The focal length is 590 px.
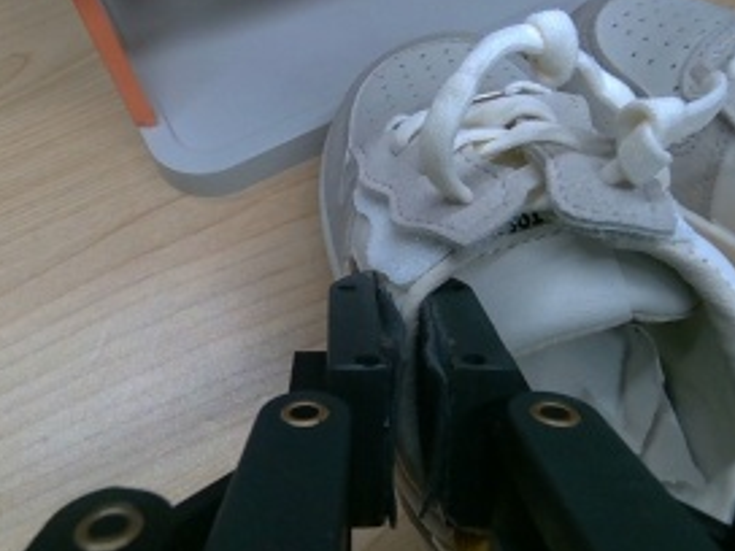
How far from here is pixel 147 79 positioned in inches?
8.15

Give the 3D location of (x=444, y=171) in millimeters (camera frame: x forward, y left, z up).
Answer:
(100, -13, 18)

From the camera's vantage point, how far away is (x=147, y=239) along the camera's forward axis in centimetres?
18.7

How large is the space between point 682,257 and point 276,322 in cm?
11.0

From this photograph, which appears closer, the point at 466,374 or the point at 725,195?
the point at 466,374

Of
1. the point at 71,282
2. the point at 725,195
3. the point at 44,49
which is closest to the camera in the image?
the point at 725,195

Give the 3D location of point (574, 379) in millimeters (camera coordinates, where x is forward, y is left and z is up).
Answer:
(136, -47, -24)

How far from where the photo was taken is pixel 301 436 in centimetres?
6.7

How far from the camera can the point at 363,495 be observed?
76 mm

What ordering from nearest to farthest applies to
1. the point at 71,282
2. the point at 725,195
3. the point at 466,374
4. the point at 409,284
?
the point at 466,374 < the point at 409,284 < the point at 725,195 < the point at 71,282

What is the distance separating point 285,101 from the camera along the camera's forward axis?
20.2cm

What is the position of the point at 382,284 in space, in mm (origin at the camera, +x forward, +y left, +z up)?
(104, -3, -2)

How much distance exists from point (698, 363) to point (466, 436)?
63 mm

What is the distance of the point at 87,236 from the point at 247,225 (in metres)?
0.053

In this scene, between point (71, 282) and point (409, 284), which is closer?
point (409, 284)

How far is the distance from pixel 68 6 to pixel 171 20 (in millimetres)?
54

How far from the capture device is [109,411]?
161 millimetres

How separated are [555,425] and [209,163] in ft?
0.485

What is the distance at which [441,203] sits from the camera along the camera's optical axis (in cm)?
10.9

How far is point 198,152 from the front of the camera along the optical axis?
0.189 metres

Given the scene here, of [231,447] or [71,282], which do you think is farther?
[71,282]

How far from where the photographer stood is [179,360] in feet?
0.553

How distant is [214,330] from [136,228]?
4.7 cm
